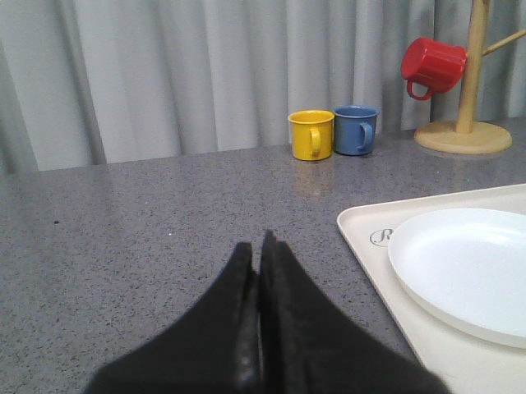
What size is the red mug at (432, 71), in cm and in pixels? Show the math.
Actual span ≈ 9.4 cm
Opposite edges: (401, 63), (459, 78)
Span in pixels = √((459 - 401)² + (78 - 63)²) = 60 px
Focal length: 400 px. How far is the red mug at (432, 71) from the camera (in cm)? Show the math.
Distance from the camera = focal length · actual span / span in pixels = 400 · 9.4 / 60 = 62.7 cm
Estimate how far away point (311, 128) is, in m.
0.642
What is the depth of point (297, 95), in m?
0.730
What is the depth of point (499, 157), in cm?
63.6
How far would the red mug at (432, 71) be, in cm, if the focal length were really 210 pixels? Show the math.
Distance from the camera = focal length · actual span / span in pixels = 210 · 9.4 / 60 = 32.9 cm
